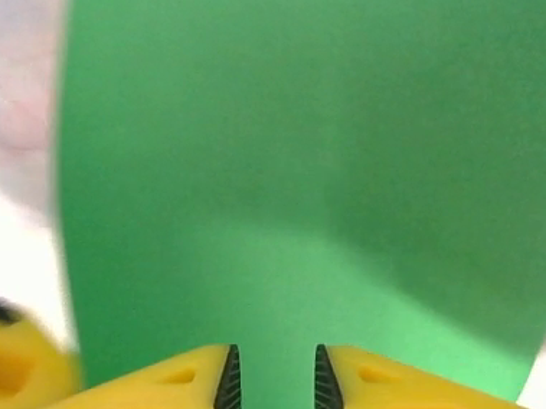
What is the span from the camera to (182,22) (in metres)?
0.105

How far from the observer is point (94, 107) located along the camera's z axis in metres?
0.130

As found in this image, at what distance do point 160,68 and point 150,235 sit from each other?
1.76 inches

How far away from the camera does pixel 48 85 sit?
0.136m

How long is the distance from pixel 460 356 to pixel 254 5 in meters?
0.074

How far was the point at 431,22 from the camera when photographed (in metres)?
0.081

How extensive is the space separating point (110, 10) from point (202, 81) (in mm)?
26

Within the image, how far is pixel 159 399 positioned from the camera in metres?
0.074

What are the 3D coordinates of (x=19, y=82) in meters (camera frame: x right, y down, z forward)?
(-0.065, -0.031, 0.141)

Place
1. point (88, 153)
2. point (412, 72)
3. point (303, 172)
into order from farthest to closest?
1. point (88, 153)
2. point (303, 172)
3. point (412, 72)

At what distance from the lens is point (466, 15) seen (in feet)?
0.257

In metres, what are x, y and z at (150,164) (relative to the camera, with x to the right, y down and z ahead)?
(-0.028, -0.009, 0.129)

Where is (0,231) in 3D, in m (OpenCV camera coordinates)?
(-0.088, 0.008, 0.182)

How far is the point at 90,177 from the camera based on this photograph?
0.143 m

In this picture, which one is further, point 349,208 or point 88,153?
point 88,153

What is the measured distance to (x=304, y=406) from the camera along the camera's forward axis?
5.43 inches

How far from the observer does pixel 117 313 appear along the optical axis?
164 millimetres

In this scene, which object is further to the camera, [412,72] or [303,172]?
[303,172]

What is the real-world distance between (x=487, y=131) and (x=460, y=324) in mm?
38

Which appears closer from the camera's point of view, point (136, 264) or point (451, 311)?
point (451, 311)

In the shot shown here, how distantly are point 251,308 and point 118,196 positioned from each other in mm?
43

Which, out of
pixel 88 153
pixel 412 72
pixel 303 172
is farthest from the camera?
pixel 88 153

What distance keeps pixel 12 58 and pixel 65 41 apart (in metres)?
0.023
